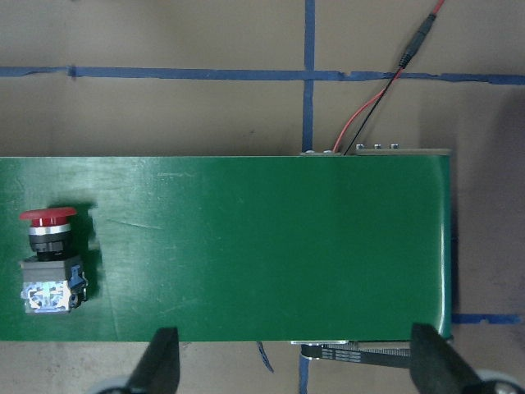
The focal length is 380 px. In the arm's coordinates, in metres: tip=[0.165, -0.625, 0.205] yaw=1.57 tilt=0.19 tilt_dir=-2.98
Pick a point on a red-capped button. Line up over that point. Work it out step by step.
Red-capped button: pixel (50, 217)
Where the gripper would land: (286, 282)
Gap right in the image ~ -0.182 m
Gap up in the image ~ 0.058 m
Image right, in the arm's axes = (cos(yaw), sin(yaw)) = (cos(1.57), sin(1.57)) = (0.001, 1.000)
Image up, in the arm's axes = (-sin(yaw), cos(yaw)) = (-1.000, 0.001)
Move = gap right * image right + gap up * image up = -0.182 * (0.001, 1.000) + 0.058 * (-1.000, 0.001) = (-0.058, -0.182) m
Goal = tip + move = (0.165, -0.625) + (-0.058, -0.182) = (0.107, -0.807) m
Length of the move = sqrt((-0.058)**2 + (-0.182)**2) = 0.191 m
Lined up to begin with (within 0.02 m)? 0.191 >= 0.02, so no
